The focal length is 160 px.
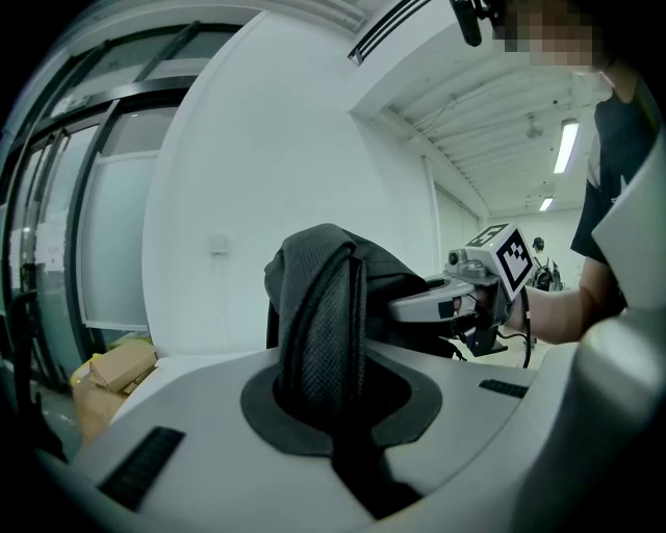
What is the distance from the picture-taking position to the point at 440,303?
0.15m

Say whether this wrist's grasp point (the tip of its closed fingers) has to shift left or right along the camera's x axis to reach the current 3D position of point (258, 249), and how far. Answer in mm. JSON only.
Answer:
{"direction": "left", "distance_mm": 387}

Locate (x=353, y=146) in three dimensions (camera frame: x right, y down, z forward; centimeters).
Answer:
(14.4, -92.8, 104.0)

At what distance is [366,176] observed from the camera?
1103 mm

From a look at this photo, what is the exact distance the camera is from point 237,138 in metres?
0.65

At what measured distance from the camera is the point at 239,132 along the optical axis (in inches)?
25.38

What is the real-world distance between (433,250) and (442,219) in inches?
38.22

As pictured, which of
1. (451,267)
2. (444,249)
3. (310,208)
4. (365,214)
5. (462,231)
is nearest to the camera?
(451,267)

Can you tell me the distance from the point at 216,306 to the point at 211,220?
0.41 meters

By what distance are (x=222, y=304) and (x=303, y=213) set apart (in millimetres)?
632

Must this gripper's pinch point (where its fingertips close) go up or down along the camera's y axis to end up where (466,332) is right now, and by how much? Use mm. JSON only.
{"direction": "down", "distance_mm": 33}

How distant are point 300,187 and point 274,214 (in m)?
0.23

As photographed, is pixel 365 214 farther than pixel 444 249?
No

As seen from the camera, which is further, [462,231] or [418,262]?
[462,231]

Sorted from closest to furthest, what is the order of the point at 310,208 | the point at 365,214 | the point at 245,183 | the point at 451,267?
1. the point at 451,267
2. the point at 245,183
3. the point at 310,208
4. the point at 365,214

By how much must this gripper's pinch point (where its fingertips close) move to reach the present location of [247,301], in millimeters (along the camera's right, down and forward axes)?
(-436, 121, 592)

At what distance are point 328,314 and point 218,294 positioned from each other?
0.78 meters

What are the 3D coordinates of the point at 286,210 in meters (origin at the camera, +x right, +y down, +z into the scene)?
(-0.260, -0.300, 0.807)

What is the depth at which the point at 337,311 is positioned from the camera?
79 mm

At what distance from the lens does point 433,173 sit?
1884mm

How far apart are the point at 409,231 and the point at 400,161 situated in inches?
28.84

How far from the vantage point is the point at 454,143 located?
145.9cm

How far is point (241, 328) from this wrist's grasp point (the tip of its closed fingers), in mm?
779

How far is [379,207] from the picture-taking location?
1165 mm

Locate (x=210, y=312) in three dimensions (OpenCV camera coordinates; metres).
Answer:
(-0.579, 0.220, 0.608)

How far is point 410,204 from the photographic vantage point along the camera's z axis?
1405 mm

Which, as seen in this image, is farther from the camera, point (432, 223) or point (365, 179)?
point (432, 223)
